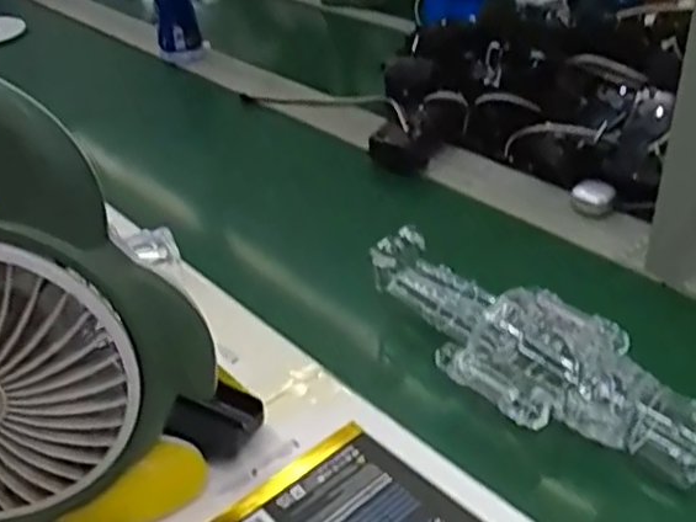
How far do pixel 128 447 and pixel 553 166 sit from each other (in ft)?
1.84

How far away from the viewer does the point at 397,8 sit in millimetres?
1435

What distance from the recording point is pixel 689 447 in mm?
467

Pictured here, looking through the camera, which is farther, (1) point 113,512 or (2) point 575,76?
(2) point 575,76

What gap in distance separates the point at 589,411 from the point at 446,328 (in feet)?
0.46

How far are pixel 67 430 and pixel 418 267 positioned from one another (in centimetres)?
31.8

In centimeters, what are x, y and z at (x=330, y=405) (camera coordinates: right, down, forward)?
(-1.3, 11.0, 56.6)

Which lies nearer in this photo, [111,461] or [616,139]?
[111,461]

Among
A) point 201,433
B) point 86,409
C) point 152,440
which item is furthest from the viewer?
point 201,433

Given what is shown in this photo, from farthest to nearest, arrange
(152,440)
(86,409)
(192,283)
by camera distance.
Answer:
(192,283) → (152,440) → (86,409)

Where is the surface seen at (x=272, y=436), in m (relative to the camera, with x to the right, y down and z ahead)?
(-0.054, 0.126, 0.540)

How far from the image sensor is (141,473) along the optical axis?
1.578 ft

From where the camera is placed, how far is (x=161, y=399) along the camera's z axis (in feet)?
1.56

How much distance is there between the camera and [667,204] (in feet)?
2.08

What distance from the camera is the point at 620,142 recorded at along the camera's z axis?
79.6cm

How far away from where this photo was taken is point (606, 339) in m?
0.54

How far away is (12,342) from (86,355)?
0.04 meters

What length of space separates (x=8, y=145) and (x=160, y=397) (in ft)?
0.57

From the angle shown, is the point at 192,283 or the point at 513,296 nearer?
the point at 513,296

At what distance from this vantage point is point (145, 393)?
469 mm

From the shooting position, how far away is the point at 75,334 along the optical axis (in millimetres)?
419

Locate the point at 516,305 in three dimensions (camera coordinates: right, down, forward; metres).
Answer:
(0.129, 0.034, 0.563)

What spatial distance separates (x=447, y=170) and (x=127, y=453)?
0.51 m
